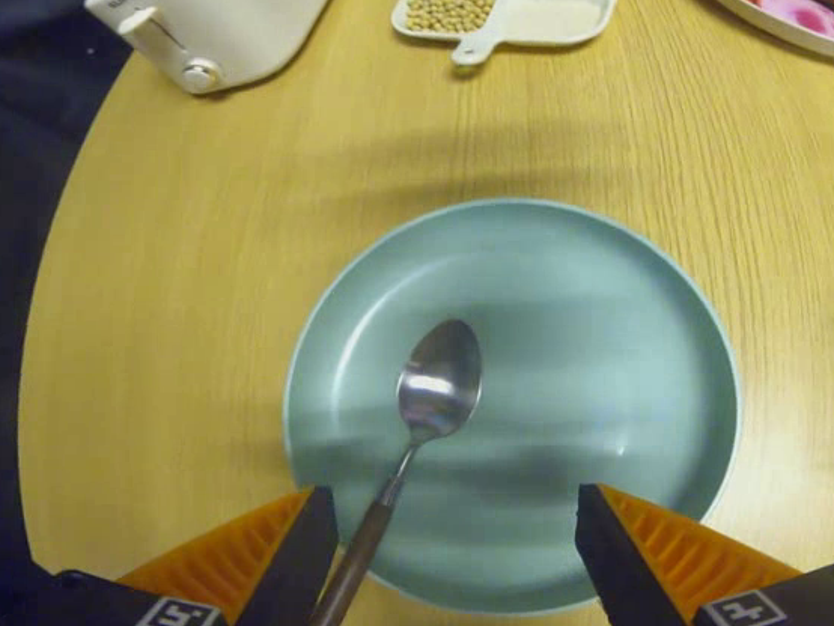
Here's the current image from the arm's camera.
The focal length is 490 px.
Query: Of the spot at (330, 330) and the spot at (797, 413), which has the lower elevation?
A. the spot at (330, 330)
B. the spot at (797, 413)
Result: B
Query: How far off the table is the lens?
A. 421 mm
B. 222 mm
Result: B
